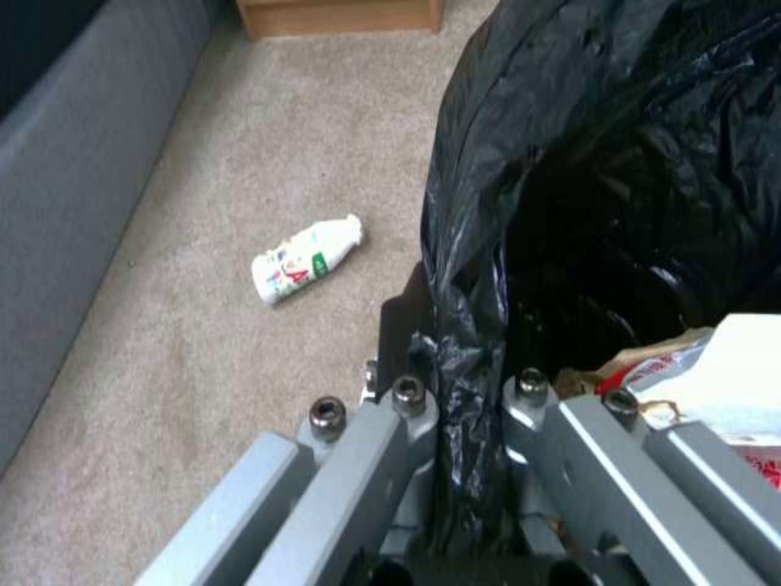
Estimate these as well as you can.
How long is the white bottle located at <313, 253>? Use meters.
0.144 meters.

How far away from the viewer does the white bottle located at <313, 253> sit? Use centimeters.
50.3 centimeters.

